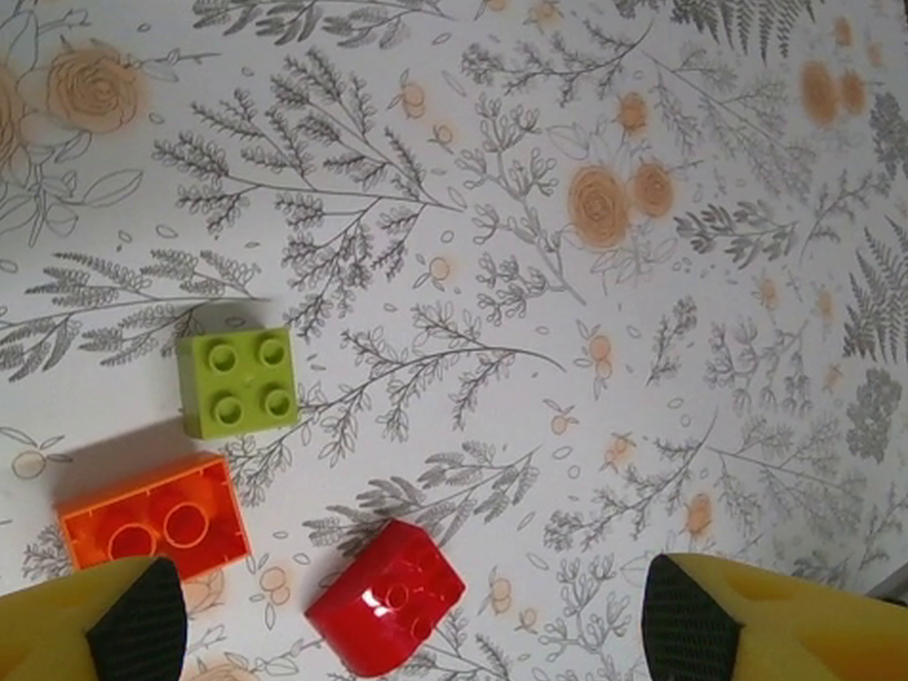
1. Keeping the red brick at [388, 596] where it is, which way must the orange brick at [155, 517] be moved to reach it, right or left?
right
2. Which way along the image's horizontal axis does the lime green brick at [237, 380] need to go to meet the red brick at [388, 596]? Reply with left or right.
right
3. Relative to the photo, should the lime green brick at [237, 380] be pushed down or up so it arrives at the orange brick at [155, 517]?
down
